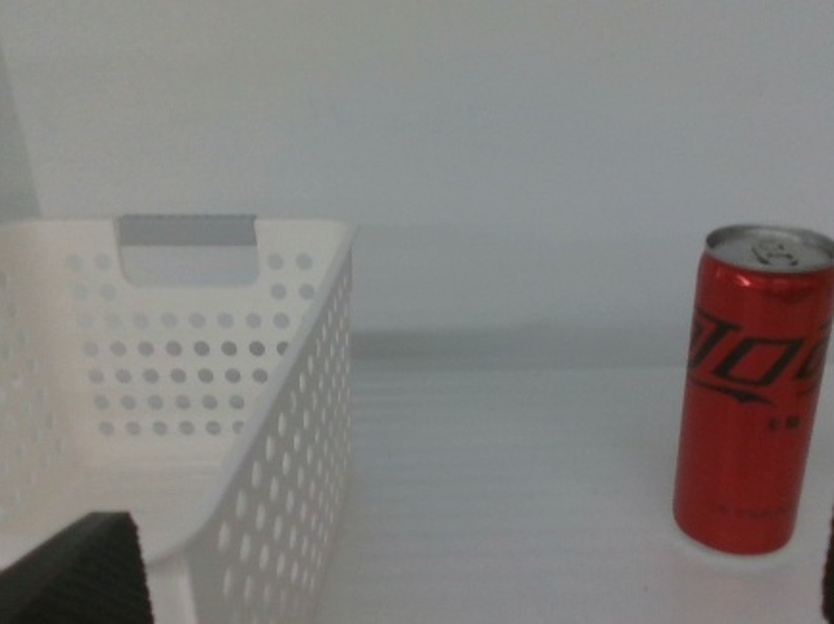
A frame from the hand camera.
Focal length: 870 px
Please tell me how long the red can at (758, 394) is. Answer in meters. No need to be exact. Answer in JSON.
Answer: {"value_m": 0.15}
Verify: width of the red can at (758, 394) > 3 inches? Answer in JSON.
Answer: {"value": false}
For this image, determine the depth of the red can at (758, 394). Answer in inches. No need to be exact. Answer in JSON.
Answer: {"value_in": 14}
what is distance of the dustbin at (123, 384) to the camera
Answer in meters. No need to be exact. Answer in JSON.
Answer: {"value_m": 0.46}
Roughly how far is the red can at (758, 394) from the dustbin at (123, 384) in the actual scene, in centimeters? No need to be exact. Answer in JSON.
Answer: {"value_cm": 32}
